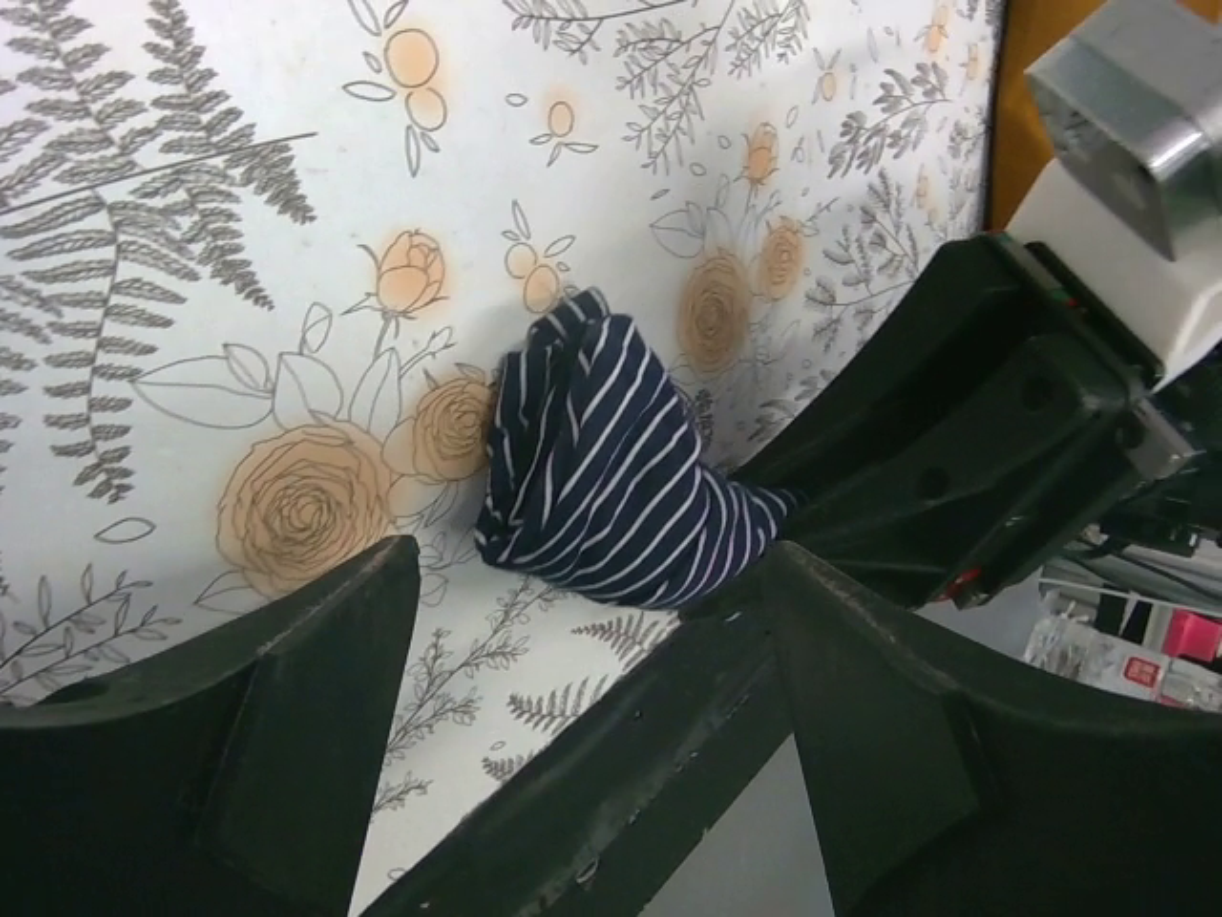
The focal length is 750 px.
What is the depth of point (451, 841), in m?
0.221
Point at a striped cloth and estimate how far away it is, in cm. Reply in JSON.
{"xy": [604, 507], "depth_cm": 17.5}
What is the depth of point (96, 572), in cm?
13.6
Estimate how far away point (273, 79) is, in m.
0.138
